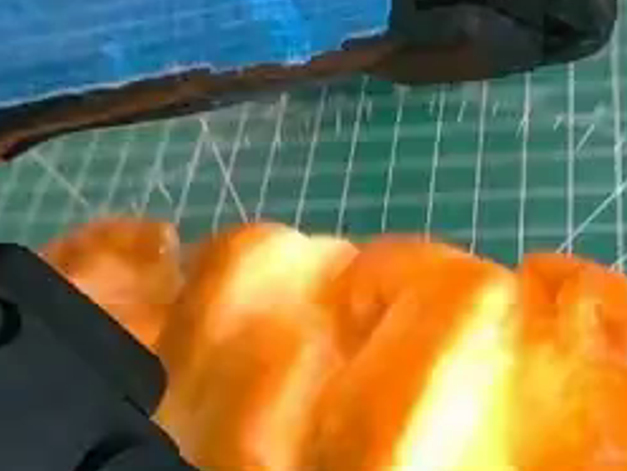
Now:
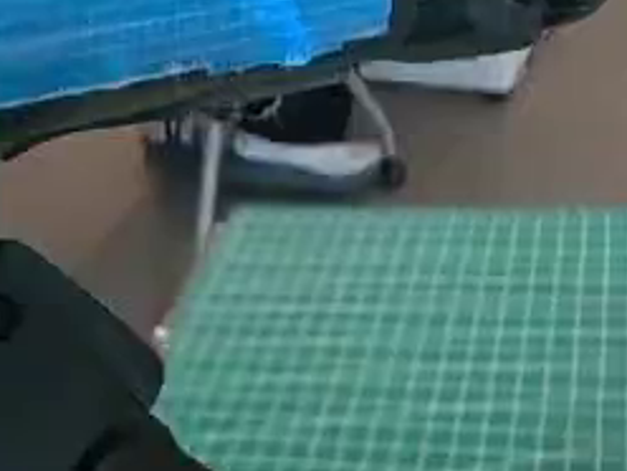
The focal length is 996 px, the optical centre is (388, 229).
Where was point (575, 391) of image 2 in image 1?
out of view
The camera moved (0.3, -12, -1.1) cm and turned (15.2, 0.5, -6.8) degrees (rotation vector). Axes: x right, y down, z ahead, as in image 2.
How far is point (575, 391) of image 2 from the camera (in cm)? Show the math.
Match in image 1: out of view, so can't triangulate
Depth ≈ 35.1 cm
